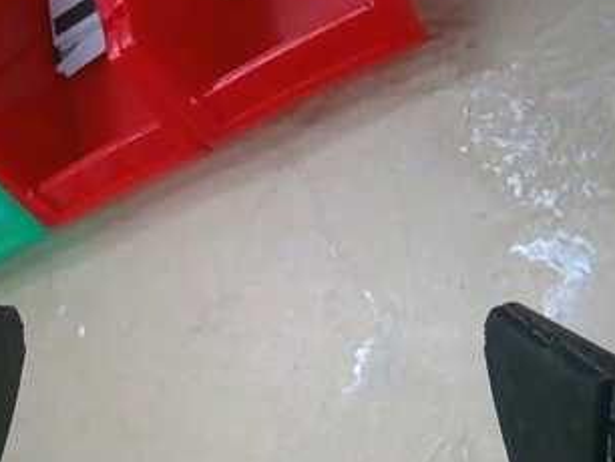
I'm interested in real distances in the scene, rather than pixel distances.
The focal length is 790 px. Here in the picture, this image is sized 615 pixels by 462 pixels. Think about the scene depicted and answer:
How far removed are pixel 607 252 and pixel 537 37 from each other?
0.309 feet

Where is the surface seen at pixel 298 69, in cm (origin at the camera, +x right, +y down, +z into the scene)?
(-0.4, -7.2, 35.3)

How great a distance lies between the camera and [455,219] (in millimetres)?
349

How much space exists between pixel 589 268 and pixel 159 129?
0.20 meters

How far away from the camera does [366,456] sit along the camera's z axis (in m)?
0.36

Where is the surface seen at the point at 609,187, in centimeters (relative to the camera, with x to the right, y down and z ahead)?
(11.8, -1.7, 31.6)

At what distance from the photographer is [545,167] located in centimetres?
33.0

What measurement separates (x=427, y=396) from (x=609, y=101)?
0.14m

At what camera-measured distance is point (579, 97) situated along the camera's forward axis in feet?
1.07

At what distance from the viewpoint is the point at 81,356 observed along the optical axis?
1.525ft

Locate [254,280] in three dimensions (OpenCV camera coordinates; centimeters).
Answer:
(-2.8, 2.5, 40.3)

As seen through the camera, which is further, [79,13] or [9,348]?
[79,13]

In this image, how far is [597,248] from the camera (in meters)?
0.32

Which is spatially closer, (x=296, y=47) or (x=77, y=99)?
(x=296, y=47)

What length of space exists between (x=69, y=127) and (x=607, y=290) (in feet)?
1.03

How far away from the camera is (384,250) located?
365 millimetres

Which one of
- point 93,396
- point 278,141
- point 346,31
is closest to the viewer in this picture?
point 346,31

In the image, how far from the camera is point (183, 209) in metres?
0.43

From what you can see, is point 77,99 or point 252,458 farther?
point 77,99

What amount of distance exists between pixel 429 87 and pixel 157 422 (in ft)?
0.75

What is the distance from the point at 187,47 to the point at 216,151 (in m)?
0.06

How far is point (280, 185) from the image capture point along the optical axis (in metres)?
0.40

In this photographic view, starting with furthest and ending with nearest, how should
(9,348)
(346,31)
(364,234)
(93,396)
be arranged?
(93,396) > (364,234) > (346,31) > (9,348)
